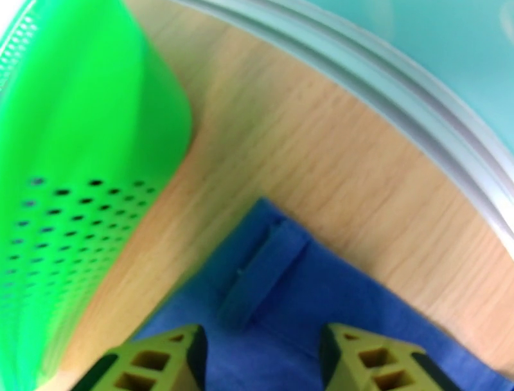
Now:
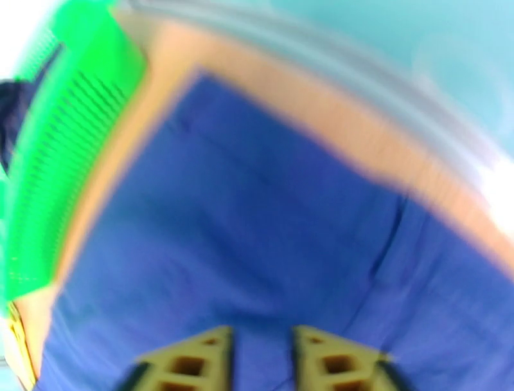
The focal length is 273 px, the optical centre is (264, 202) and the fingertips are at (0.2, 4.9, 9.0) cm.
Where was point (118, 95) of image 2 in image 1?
[138, 192]
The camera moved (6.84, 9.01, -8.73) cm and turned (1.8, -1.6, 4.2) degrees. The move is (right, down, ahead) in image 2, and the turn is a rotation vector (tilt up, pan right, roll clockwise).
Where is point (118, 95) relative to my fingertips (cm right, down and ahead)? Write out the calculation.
Match in image 1: (138, 192)
Lens distortion: too large to triangulate
Depth ~ 18.3 cm
Right of the camera ~ -11.9 cm
Down from the camera ~ -8.7 cm
Offset = (right, down, depth) - fingertips = (-11.9, -8.7, 18.3) - (0.2, 4.9, 9.0) = (-12.1, -13.6, 9.3) cm
Is that point where the fingertips would close? no
